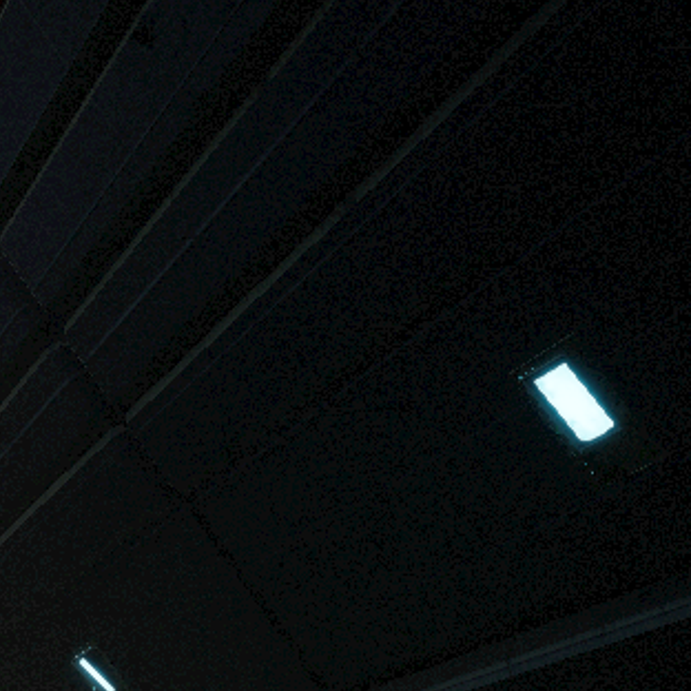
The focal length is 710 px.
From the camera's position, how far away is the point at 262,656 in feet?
19.6

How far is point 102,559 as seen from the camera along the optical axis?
6494mm

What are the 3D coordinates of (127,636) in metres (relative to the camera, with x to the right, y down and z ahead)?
(-2.22, 2.95, 6.60)

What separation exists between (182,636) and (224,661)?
487 mm

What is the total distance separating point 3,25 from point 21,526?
14.2 ft

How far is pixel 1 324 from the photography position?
6.06 metres

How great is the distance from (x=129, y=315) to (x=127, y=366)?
0.42 metres

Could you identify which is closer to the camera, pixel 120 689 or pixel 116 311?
pixel 116 311

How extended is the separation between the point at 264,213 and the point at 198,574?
3204 mm

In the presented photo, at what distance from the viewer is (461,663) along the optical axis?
17.5 feet

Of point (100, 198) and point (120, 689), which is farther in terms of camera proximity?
point (120, 689)

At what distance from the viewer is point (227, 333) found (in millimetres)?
5217

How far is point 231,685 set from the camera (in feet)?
20.3

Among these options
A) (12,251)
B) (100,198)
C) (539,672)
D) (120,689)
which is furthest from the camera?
(120,689)

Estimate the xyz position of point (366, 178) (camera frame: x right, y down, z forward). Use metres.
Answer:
(0.08, -1.01, 4.88)

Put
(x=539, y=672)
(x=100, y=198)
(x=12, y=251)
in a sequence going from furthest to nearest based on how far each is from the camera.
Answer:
(x=12, y=251)
(x=100, y=198)
(x=539, y=672)

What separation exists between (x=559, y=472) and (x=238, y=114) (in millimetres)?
3094

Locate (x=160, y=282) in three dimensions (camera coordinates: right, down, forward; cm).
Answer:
(-140, -47, 534)

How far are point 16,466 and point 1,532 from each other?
1.21 m

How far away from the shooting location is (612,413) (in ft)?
14.7

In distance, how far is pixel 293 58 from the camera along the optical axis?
15.4ft

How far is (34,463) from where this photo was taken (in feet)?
20.6
